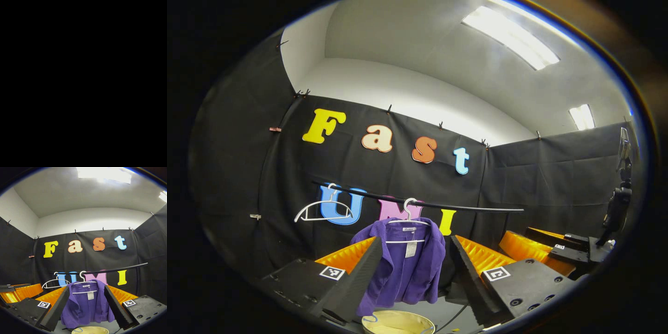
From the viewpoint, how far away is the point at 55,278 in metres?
0.746

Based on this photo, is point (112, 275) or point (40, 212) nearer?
point (112, 275)

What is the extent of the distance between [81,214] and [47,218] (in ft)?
3.256

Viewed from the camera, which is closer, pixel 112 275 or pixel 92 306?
pixel 92 306

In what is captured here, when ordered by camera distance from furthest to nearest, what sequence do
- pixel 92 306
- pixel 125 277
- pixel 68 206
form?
pixel 68 206
pixel 125 277
pixel 92 306

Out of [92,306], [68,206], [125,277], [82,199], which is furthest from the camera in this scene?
[68,206]

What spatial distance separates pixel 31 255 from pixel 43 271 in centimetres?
40.1

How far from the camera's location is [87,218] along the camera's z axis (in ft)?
5.413

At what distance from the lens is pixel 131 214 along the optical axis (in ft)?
5.830

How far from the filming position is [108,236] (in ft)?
3.764

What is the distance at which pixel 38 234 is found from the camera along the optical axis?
1570 millimetres

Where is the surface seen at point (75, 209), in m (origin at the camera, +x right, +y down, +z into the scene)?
(-0.246, -1.374, 1.854)

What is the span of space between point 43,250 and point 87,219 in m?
1.253

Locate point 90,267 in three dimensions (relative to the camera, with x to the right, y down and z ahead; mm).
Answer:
(100, 257, 987)

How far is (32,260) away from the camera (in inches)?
41.15

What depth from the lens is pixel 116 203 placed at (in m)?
1.693

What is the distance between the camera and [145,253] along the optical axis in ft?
2.899

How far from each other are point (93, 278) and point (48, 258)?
74.3 centimetres

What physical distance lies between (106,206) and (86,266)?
2081 millimetres

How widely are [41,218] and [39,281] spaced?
191.9 centimetres

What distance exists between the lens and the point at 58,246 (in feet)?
3.694

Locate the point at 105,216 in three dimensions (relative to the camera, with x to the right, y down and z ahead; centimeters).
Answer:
(57.2, -99.3, 167.7)
